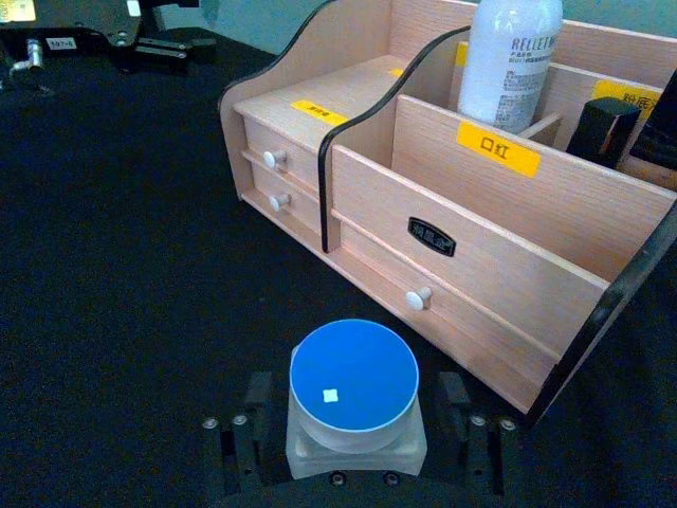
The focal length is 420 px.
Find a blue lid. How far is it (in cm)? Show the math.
Pixel: (353, 376)
Endpoints: (290, 375), (418, 375)
Span in pixels = 418 − 290 = 128 px
True span ≈ 5.3 cm
Depth = focal length × true span / span in pixels = 420 × 5.3 / 128 = 17.4 cm
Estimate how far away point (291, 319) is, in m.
0.27
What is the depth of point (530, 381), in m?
0.22
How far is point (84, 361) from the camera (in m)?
0.24
